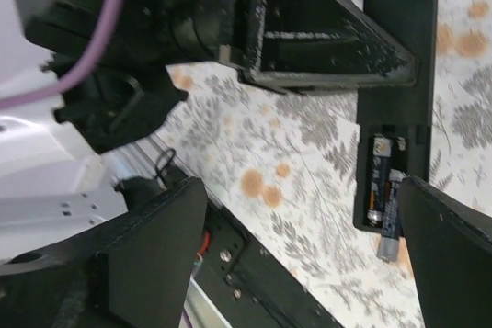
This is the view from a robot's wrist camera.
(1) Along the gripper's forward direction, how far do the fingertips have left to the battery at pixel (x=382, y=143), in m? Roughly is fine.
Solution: 0.04 metres
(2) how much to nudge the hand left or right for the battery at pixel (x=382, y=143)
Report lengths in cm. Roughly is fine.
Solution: right: 4 centimetres
